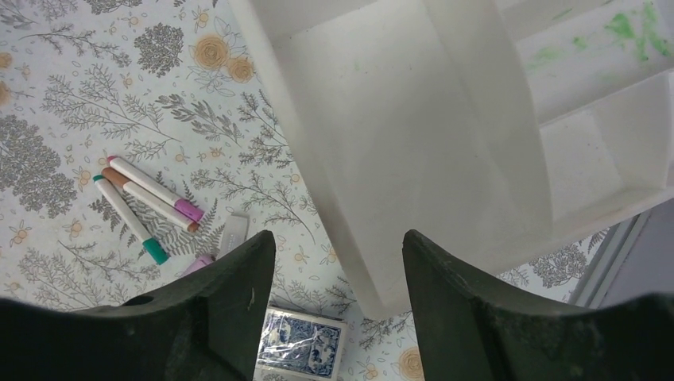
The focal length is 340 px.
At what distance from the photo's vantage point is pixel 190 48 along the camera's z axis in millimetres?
396

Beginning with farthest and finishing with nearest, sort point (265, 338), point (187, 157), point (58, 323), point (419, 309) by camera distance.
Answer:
point (187, 157) > point (265, 338) > point (419, 309) > point (58, 323)

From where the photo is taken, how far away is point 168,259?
38.7 cm

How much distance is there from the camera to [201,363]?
2.80 inches

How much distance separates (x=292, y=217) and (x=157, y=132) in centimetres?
18.3

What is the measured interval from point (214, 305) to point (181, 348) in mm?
16

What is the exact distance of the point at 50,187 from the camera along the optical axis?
0.39 m

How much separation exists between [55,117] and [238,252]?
421mm

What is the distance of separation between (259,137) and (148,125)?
0.422 ft

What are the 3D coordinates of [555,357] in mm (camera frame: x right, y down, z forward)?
(30, 23, 48)

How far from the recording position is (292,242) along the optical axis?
390 millimetres

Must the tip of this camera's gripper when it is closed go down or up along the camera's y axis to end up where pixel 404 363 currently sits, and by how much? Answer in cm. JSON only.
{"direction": "down", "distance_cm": 17.3}

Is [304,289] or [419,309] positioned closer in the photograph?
[419,309]

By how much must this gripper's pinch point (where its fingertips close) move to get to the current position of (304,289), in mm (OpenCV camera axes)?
(-40, 89, 239)

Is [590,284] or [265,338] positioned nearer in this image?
[265,338]

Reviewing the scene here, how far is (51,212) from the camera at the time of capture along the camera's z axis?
38.6 cm

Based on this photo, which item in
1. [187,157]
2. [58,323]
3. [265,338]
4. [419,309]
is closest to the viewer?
[58,323]

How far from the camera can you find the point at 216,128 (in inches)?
15.48

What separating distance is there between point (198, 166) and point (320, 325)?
0.23 metres

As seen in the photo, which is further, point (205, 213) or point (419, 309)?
point (205, 213)

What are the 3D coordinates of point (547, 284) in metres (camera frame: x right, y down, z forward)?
(0.238, 0.104, 0.393)

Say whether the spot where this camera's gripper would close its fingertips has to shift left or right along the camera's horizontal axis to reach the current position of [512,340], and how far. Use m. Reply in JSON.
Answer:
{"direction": "right", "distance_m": 0.028}

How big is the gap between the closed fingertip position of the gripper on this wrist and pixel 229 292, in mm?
67

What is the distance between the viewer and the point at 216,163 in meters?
0.39

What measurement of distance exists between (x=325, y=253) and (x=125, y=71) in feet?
1.03

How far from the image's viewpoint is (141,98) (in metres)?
0.39

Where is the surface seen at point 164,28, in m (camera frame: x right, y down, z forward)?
(-0.205, -0.193, 0.397)
